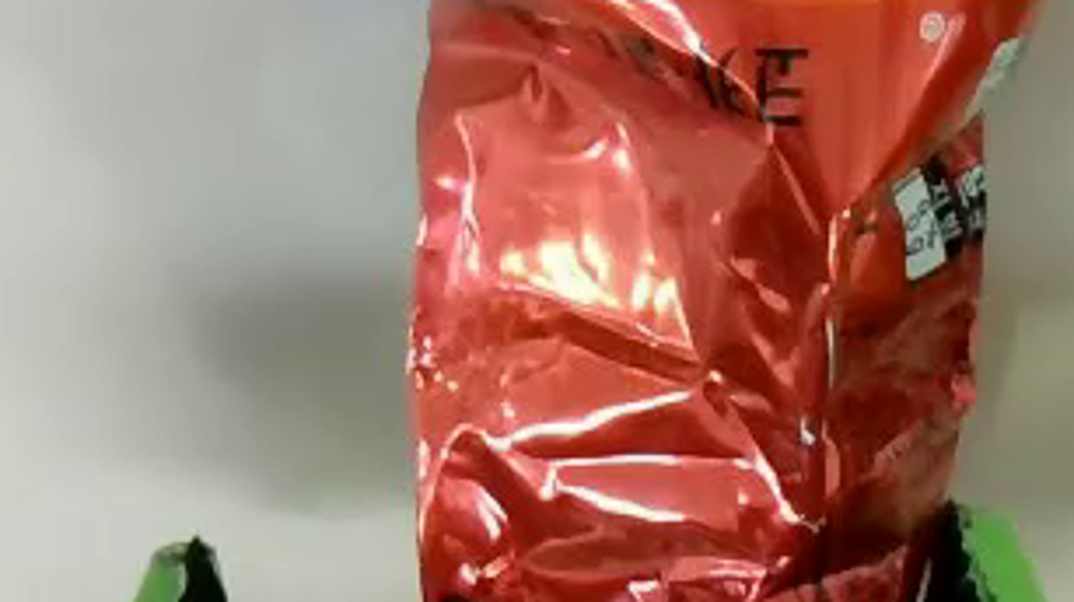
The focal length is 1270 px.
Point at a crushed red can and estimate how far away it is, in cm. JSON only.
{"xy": [725, 33], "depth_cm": 9.4}
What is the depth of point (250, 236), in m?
0.15
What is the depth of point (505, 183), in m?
0.11
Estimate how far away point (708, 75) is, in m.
0.10
